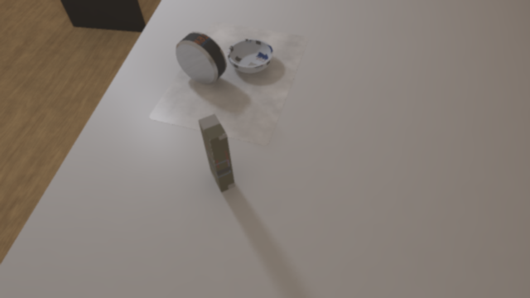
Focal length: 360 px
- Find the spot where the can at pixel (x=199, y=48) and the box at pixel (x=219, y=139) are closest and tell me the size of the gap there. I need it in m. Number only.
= 0.159
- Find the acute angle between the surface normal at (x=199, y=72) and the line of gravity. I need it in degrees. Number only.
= 90
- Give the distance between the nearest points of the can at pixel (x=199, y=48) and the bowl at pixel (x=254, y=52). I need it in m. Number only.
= 0.017
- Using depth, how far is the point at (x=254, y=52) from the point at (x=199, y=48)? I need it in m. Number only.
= 0.139
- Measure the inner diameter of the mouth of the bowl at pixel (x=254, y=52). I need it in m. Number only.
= 0.074
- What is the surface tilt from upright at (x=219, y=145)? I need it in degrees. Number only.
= 0
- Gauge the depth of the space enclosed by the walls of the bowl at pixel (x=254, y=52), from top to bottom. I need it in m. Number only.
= 0.021
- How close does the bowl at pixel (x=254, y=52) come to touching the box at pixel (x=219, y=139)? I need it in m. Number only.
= 0.191
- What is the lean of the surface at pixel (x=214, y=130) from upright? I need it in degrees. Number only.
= 90
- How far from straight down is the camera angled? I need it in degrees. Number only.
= 37
